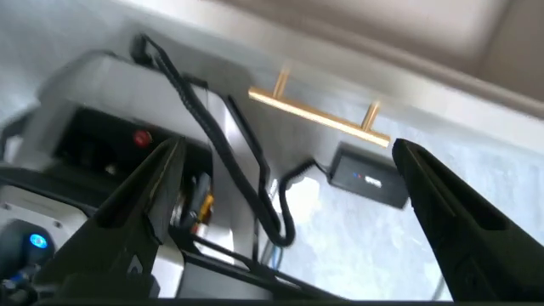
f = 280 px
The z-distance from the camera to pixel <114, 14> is 698mm.
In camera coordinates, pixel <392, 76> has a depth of 166mm.
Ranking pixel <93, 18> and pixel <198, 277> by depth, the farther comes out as pixel <93, 18>.
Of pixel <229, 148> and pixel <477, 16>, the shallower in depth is pixel <477, 16>.
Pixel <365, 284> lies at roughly 844mm from the camera.
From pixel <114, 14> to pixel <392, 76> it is 771mm.
